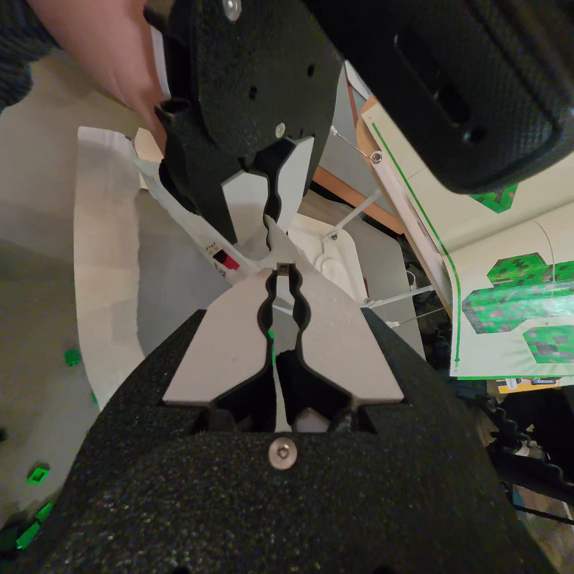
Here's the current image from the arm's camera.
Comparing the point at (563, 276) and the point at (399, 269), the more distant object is the point at (399, 269).
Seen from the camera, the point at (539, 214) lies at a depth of 8.8 in.
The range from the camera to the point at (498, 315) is 8.6 in.
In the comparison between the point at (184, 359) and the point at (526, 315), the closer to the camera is the point at (184, 359).
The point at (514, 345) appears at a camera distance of 9.0 in.
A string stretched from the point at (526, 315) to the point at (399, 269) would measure 14.3 in.
